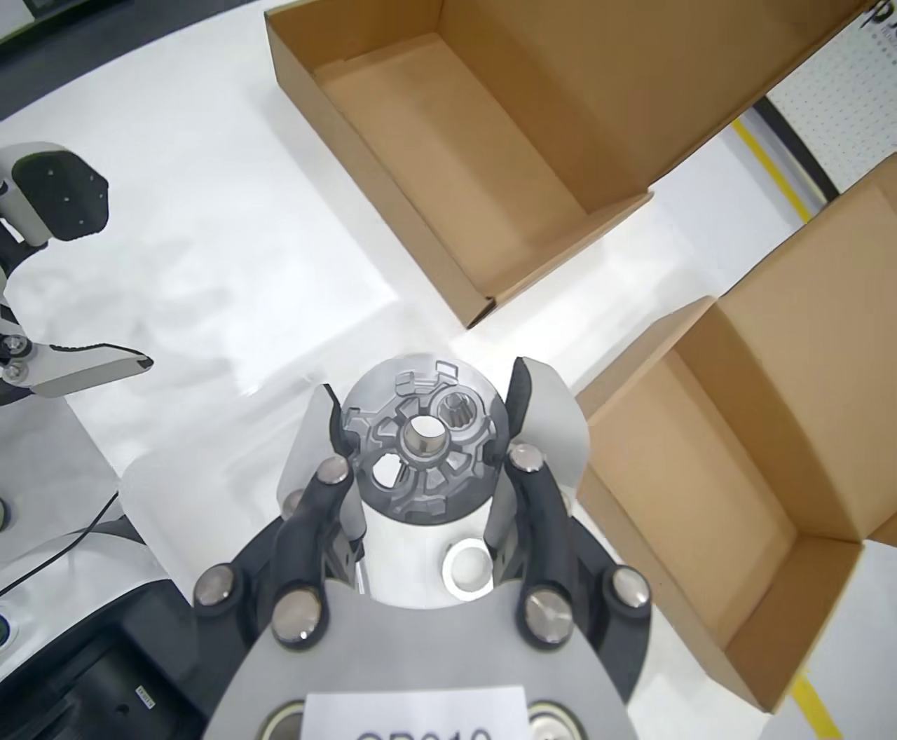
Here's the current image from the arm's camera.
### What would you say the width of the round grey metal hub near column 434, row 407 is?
49 mm.

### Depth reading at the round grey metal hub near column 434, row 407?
104 mm.

